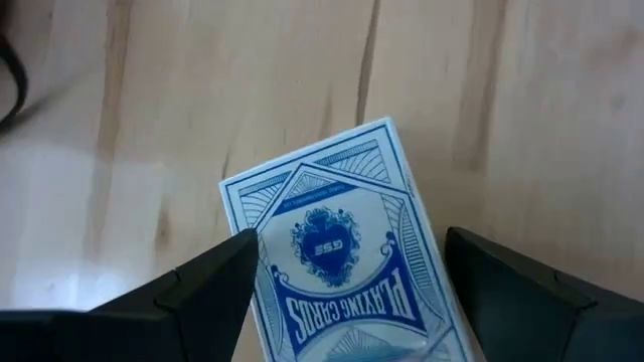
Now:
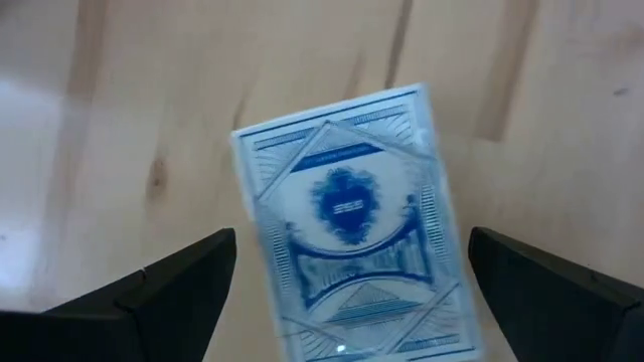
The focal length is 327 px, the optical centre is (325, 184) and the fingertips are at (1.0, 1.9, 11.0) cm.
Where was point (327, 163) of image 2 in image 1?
[305, 204]
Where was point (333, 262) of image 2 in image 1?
[318, 305]
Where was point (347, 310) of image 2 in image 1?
[336, 357]
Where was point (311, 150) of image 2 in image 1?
[289, 193]
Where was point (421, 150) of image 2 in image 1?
[395, 184]
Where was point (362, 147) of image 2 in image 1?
[337, 186]
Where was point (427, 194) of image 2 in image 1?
[407, 229]
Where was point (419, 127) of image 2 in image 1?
[391, 160]
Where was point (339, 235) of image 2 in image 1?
[322, 277]
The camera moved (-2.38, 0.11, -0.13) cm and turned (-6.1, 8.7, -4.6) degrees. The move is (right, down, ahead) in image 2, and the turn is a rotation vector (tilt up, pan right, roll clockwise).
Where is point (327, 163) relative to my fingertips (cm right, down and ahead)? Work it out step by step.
Same point in image 1: (305, 204)
Lens distortion: small
Corrected for the turn = (305, 204) rotated by (6.1, -8.7, 4.6) degrees = (254, 165)
Disparity in x = 254 - 327 = -73 px
Pixels from centre = 254 - 325 = -71 px
Depth = (focal length · move right - pixels from centre · move ahead) / disparity = (327 · (-2.38) - (-71) · (-0.13)) / (-73) = (-778.26 - 9.23) / (-73) = -787.49 / (-73) = 10.8 cm
Right of the camera = (x - centre x) · depth / focal length = (327 - 325) · 10.8 / 327 = 0.1 cm
Down from the camera = (y - centre y) · depth / focal length = (163 - 184) · 10.8 / 327 = -0.7 cm
From the fingertips = (right, down, depth) - fingertips = (0.1, -0.7, 10.8) - (1.0, 1.9, 11.0) = (-0.9, -2.6, -0.2) cm
Between the fingers? no
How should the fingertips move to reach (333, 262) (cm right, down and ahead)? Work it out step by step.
Same point in image 1: (318, 305)
Lens distortion: small
Corrected for the turn = (318, 305) rotated by (6.1, -8.7, 4.6) degrees = (261, 266)
Disparity in x = 261 - 333 = -72 px
Pixels from centre = 261 - 325 = -64 px
Depth = (focal length · move right - pixels from centre · move ahead) / disparity = (327 · (-2.38) - (-64) · (-0.13)) / (-72) = (-778.26 - 8.32) / (-72) = -786.58 / (-72) = 10.9 cm
Right of the camera = (x - centre x) · depth / focal length = (333 - 325) · 10.9 / 327 = 0.3 cm
Down from the camera = (y - centre y) · depth / focal length = (262 - 184) · 10.9 / 327 = 2.6 cm
From the fingertips = (right, down, depth) - fingertips = (0.3, 2.6, 10.9) - (1.0, 1.9, 11.0) = (-0.7, 0.7, -0.1) cm
Between the fingers? yes
